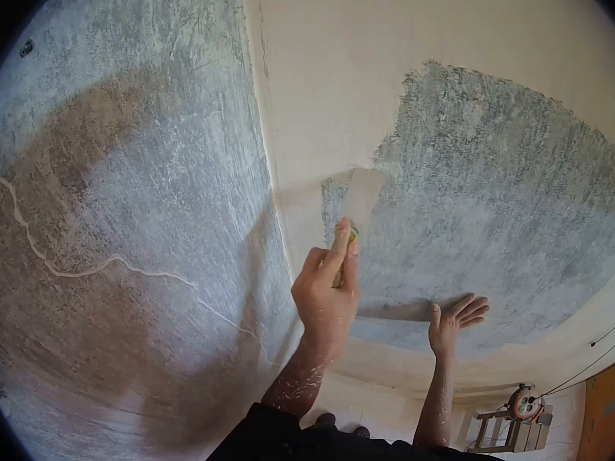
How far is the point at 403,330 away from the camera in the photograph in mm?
559

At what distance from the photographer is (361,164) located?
28.7 centimetres

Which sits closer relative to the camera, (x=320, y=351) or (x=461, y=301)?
(x=320, y=351)

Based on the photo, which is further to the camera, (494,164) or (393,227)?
(393,227)

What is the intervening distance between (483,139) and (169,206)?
1.099 feet

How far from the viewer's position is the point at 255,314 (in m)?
0.418

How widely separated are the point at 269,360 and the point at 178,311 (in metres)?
0.377

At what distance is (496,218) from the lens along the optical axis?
0.805 feet

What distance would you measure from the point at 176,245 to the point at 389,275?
0.356 metres

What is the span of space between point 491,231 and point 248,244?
14.17 inches

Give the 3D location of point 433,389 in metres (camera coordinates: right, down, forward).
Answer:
(0.261, 0.336, 0.362)

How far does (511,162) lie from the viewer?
0.622 ft

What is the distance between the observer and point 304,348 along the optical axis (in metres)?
0.285

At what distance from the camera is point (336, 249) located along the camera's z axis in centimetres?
27.1

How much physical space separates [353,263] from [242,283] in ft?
0.597

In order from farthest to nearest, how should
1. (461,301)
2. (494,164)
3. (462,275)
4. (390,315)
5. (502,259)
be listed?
(390,315) > (461,301) > (462,275) > (502,259) > (494,164)

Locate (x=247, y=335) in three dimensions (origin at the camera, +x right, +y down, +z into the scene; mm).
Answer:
(-113, 193, 400)

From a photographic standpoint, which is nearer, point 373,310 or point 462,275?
point 462,275

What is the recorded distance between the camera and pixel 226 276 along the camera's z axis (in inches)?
12.28

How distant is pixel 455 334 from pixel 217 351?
0.462 m

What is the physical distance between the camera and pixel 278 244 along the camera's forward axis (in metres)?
0.442

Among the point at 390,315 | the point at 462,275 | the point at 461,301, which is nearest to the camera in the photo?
the point at 462,275

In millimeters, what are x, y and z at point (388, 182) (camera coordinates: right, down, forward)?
(104, -63, 289)
